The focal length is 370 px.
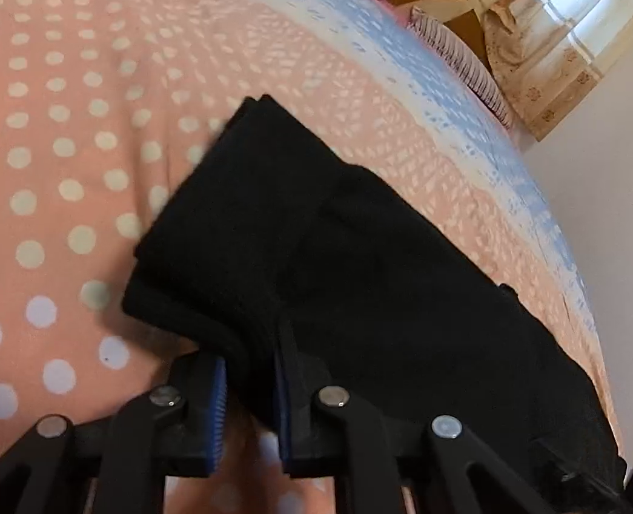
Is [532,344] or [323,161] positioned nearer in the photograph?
[323,161]

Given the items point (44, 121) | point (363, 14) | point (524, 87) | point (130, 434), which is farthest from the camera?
point (524, 87)

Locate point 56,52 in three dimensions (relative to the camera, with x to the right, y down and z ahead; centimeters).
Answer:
(-12.3, -10.1, 12.9)

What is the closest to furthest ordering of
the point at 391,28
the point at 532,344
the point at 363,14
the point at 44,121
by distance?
1. the point at 44,121
2. the point at 532,344
3. the point at 363,14
4. the point at 391,28

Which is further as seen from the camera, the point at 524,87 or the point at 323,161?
the point at 524,87

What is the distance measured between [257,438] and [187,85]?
17.4 cm

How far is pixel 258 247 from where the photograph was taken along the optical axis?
14.5 cm

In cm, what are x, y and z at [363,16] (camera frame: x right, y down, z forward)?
(13.7, -56.0, 75.1)

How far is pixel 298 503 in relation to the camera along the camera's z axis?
0.358 feet

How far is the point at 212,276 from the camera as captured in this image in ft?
0.384

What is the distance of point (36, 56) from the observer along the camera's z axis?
0.120 m

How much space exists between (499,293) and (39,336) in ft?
1.068

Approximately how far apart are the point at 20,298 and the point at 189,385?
5.9 cm

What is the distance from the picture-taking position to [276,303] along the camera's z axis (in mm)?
137

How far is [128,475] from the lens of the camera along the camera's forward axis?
0.053 metres

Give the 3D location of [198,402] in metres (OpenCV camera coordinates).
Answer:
(-0.027, 0.035, 0.081)

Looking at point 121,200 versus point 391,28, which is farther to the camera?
point 391,28

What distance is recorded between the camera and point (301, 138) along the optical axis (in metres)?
0.199

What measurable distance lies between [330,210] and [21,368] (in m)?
0.159

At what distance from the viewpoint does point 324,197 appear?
0.195 m

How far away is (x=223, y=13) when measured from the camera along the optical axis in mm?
267

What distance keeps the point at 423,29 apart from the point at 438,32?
8.0 cm

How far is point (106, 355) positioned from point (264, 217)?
8.6 cm
